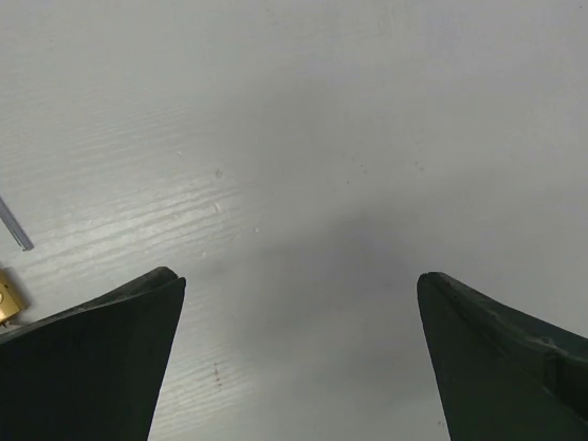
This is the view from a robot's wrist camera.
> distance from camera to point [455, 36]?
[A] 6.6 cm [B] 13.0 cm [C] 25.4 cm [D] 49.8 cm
[C]
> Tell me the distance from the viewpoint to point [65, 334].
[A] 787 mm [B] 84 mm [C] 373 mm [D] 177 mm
[B]
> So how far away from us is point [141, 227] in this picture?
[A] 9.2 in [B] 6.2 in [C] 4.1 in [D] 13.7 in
[A]
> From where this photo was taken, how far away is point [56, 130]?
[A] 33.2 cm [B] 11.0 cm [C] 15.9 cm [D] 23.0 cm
[D]
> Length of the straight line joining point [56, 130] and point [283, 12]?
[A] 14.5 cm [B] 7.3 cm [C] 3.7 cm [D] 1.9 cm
[A]
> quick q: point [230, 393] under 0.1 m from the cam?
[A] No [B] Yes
[A]
